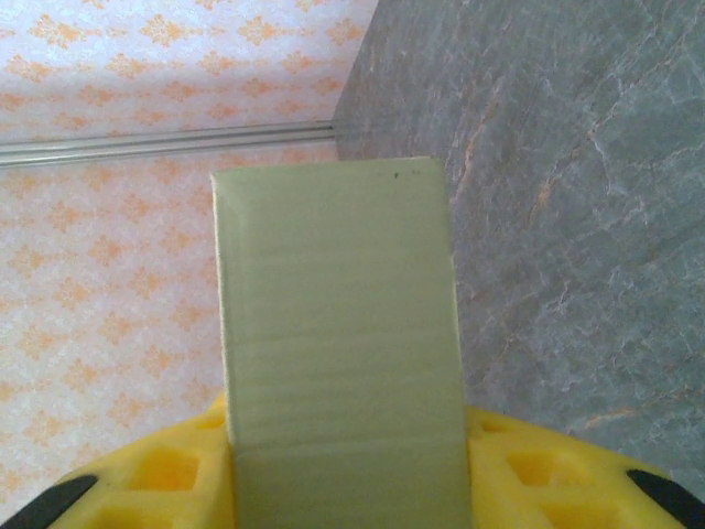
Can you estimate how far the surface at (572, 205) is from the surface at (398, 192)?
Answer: approx. 28.5 centimetres
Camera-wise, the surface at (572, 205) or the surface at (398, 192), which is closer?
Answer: the surface at (398, 192)
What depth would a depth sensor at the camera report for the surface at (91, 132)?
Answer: approx. 76.7 centimetres
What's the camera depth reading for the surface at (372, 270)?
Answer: approx. 7.2 centimetres
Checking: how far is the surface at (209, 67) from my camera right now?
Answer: approx. 65.3 centimetres
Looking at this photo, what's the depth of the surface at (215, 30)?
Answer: approx. 57.8 centimetres
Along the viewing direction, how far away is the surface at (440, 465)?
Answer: approx. 7.1 centimetres
